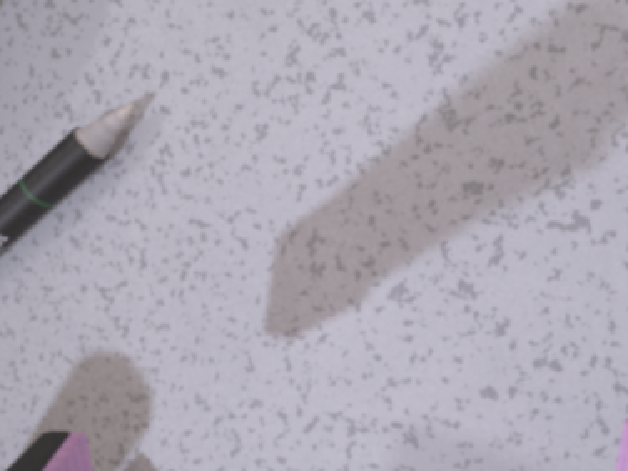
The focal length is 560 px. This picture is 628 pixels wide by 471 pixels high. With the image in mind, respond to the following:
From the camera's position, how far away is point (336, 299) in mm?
125

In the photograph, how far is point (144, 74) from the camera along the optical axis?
140 mm

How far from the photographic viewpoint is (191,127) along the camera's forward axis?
136mm

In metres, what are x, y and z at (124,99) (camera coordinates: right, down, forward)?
(-0.046, -0.033, 0.142)

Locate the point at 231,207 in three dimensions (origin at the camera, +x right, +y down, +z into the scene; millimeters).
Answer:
(-19, -6, 133)

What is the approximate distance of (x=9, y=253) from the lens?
154 millimetres

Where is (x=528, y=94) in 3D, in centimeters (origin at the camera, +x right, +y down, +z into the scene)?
(4.4, -2.9, 11.3)

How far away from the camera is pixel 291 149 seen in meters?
0.129

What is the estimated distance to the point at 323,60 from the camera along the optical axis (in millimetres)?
126

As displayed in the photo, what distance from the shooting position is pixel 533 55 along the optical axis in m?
0.112

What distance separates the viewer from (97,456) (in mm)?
146

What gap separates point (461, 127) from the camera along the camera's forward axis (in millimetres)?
117
